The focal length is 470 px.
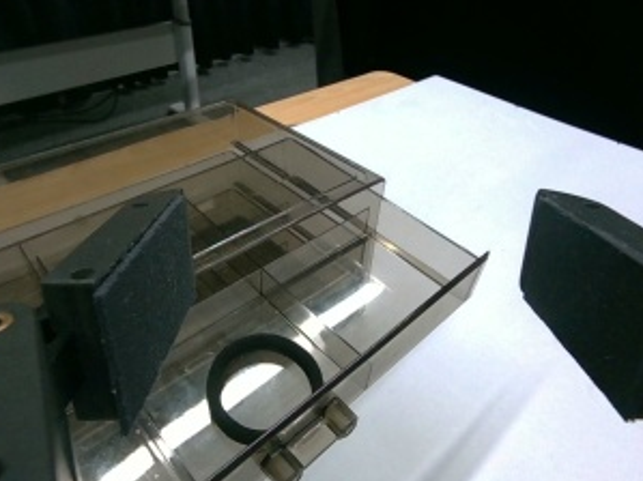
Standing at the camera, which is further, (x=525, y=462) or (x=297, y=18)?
(x=297, y=18)

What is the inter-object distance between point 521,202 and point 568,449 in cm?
23.7

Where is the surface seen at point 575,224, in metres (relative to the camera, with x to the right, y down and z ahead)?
(0.048, -0.003, 0.088)

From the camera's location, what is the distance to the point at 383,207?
0.242 metres

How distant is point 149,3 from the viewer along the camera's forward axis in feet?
5.735

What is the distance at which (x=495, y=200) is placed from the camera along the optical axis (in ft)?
1.395

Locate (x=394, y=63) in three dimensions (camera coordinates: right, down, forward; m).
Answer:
(0.214, -0.521, 1.364)

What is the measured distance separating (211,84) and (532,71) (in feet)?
5.311

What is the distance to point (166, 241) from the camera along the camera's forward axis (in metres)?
0.094

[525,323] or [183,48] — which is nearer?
[525,323]

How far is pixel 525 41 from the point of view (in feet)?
3.279

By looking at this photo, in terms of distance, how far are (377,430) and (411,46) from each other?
1.235 m

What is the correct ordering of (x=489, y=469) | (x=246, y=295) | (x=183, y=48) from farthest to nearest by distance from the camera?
1. (x=183, y=48)
2. (x=489, y=469)
3. (x=246, y=295)

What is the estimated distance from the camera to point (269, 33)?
7.655ft

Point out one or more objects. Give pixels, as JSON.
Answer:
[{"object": "black ring", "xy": [261, 387]}]

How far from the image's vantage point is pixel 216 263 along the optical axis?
0.623ft

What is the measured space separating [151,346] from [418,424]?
0.202 metres

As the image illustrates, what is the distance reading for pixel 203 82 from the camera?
2.245m
